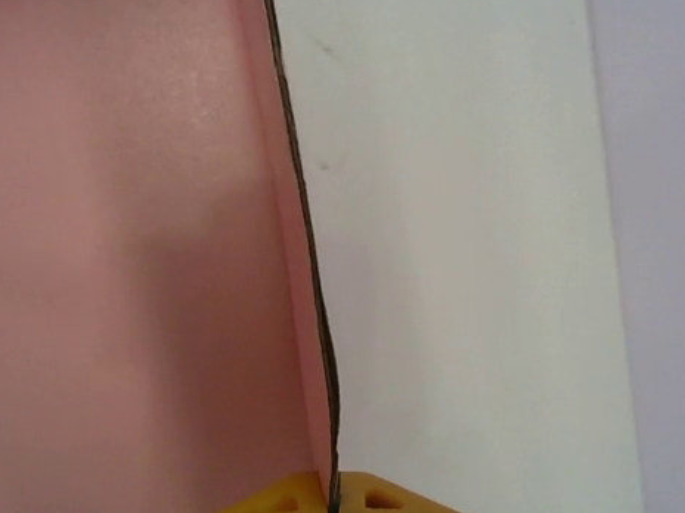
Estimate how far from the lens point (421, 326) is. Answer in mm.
~222 millimeters

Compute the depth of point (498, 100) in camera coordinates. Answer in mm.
~266 millimeters

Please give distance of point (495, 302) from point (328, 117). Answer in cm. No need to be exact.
~12 centimeters

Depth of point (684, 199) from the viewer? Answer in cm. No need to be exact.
~33 centimeters

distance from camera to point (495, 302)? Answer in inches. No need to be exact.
~10 inches

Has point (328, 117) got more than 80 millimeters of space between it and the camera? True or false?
true

